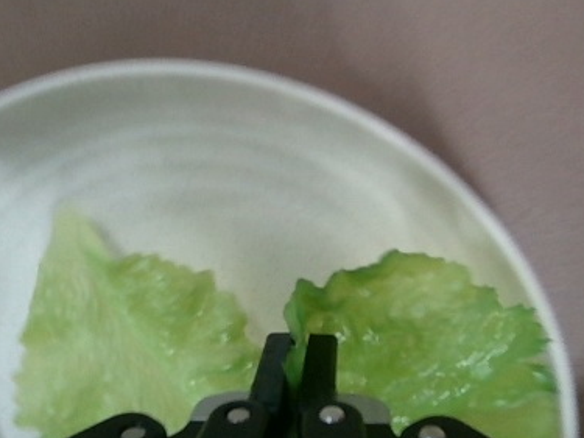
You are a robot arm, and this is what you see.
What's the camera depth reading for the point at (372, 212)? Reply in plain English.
The camera is separated from the point at (372, 212) by 18.3 centimetres.
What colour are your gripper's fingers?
Black
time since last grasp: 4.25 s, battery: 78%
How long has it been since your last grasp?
4.25 s
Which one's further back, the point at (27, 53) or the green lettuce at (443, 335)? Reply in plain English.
Comparing the green lettuce at (443, 335) and the point at (27, 53), the more distant object is the point at (27, 53).
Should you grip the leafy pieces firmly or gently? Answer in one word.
Gently
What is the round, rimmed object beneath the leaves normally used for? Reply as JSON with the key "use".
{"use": "serving or holding food"}
